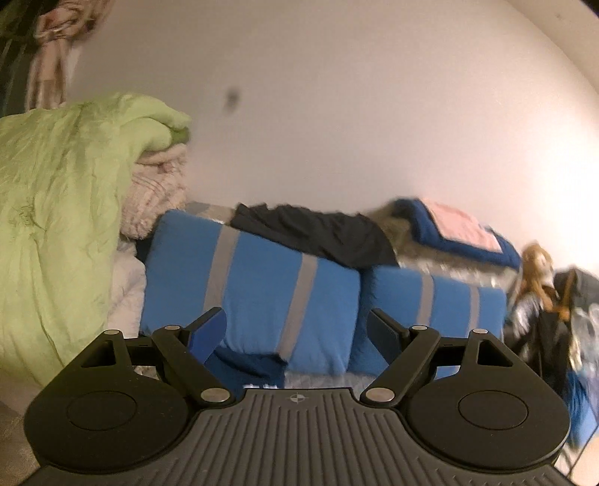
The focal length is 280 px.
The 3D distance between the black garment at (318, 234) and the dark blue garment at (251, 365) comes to thirty-eight centimetres.
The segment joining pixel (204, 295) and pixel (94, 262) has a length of thirty-one centimetres.
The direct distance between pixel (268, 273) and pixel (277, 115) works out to fifty-seven centimetres.
